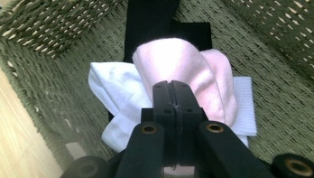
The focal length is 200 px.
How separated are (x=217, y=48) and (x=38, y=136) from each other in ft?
0.960

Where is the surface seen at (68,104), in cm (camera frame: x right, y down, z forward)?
(-11.0, 1.9, 23.8)

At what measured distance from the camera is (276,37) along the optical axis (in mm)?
241

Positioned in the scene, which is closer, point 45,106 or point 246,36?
point 45,106

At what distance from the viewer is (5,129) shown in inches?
12.03

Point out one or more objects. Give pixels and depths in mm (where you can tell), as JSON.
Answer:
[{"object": "soft pink sock", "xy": [187, 74]}, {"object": "flat black sock", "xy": [153, 11], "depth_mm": 270}, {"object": "crumpled white sock", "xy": [116, 95], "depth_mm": 247}]

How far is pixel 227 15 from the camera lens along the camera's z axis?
10.49 inches

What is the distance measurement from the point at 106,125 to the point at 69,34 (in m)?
0.142

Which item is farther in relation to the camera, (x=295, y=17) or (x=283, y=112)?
(x=283, y=112)

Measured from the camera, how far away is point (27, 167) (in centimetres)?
28.9

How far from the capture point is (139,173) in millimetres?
52

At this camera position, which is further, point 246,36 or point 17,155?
point 17,155

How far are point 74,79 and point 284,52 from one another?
0.289 m

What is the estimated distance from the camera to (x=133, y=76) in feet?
0.815

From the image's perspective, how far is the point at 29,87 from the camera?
19.0 centimetres

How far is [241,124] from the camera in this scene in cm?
22.3

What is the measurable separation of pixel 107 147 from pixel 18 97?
118 millimetres

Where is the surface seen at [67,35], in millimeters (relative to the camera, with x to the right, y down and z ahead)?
(-130, -77, 278)
